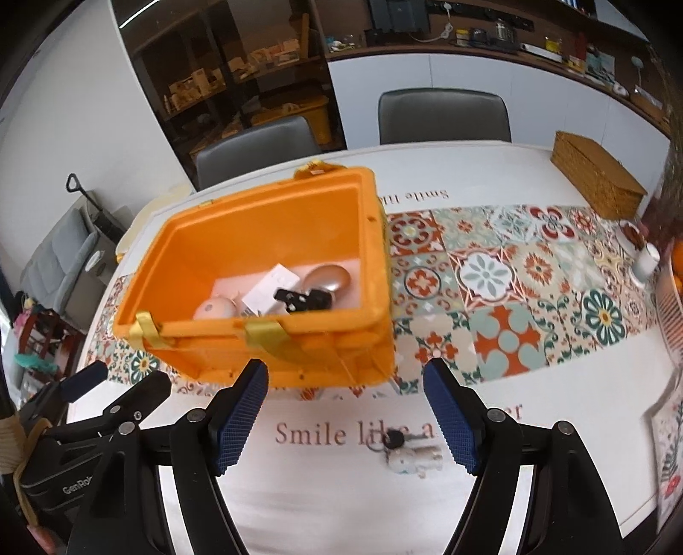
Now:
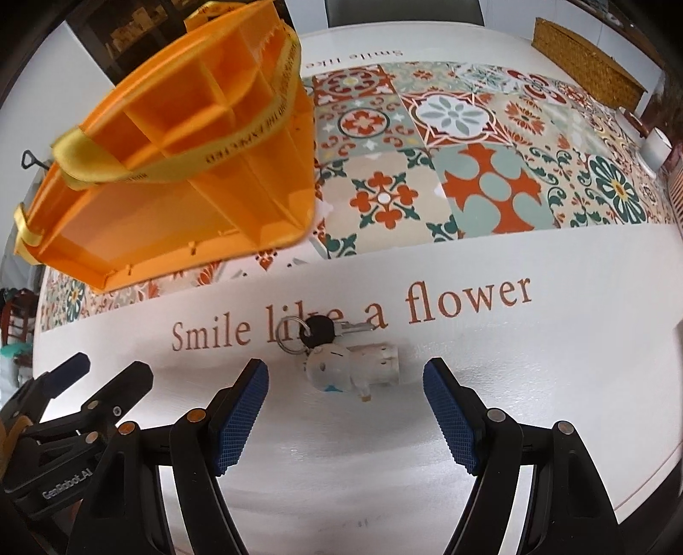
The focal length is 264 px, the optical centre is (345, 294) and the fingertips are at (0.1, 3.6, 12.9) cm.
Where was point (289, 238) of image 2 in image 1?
[377, 381]
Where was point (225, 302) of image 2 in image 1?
[324, 415]
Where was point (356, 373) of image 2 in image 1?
[418, 464]
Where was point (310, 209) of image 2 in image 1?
[391, 362]
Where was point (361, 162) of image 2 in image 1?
[422, 322]
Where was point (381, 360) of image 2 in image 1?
[432, 456]
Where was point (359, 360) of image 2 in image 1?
[419, 456]
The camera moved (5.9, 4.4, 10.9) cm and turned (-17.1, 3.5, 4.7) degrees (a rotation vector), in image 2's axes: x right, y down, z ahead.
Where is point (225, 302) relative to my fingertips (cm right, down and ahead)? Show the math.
In image 1: (324, 415)
Lens distortion: too large to triangulate
Depth ≈ 18.4 cm
Right of the camera ≈ -9.1 cm
Down from the camera ≈ 0.7 cm
From the fingertips = (right, down, depth) − fingertips = (-9.1, 0.7, 18.4) − (0.1, 3.6, 12.9) = (-9.2, -2.9, 5.5) cm
Is that point where the fingertips would close? no
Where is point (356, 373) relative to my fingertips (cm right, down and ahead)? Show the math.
In image 1: (418, 464)
Lens distortion: too large to triangulate
Depth ≈ 13.2 cm
Right of the camera ≈ 0.6 cm
Down from the camera ≈ 4.1 cm
From the fingertips = (right, down, depth) − fingertips = (0.6, 4.1, 13.2) − (0.1, 3.6, 12.9) = (0.5, 0.5, 0.3) cm
Is that point where the fingertips would close? yes
